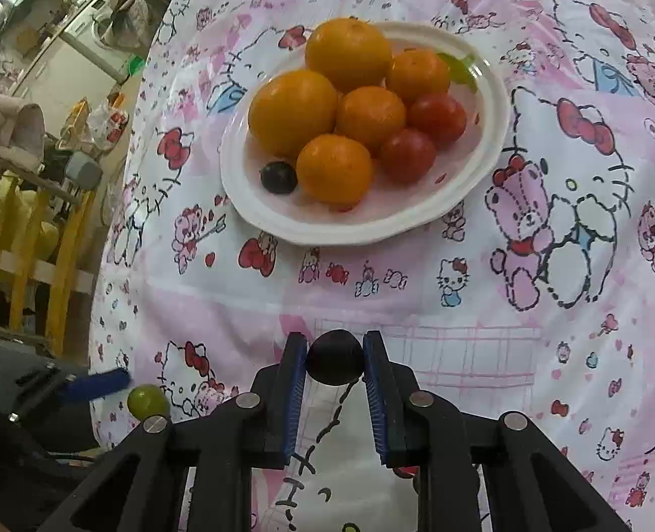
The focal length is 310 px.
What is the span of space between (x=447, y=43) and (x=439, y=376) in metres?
0.215

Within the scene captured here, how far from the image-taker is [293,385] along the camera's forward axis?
0.087m

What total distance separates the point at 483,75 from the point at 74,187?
205.2 centimetres

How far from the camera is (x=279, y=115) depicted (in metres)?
0.171

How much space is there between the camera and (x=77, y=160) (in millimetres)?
1322

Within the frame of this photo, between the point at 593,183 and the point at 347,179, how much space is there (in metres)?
0.142

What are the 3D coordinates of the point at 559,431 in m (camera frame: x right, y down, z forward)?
(0.100, 0.073, 0.093)

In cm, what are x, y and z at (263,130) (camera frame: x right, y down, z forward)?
(-4.0, -8.5, 18.1)

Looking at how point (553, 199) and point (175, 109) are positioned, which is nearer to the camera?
point (553, 199)

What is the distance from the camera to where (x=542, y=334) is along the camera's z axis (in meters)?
0.119

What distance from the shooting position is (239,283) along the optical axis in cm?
19.5

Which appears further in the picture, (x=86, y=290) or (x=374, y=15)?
(x=86, y=290)

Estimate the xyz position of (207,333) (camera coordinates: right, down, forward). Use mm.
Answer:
(-80, 45, 194)

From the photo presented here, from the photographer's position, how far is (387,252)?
166mm

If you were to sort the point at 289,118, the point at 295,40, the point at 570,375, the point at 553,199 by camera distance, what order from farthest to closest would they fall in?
1. the point at 295,40
2. the point at 289,118
3. the point at 553,199
4. the point at 570,375

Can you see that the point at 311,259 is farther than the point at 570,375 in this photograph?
Yes

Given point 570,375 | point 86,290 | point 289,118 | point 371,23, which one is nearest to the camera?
point 570,375

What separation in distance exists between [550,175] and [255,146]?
0.199 meters

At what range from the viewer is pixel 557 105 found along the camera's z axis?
0.450 ft

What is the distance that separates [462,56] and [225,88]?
0.674 feet

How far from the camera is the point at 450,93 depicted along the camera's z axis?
0.173m

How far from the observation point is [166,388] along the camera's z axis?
0.192 meters

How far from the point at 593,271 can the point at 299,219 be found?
0.166m
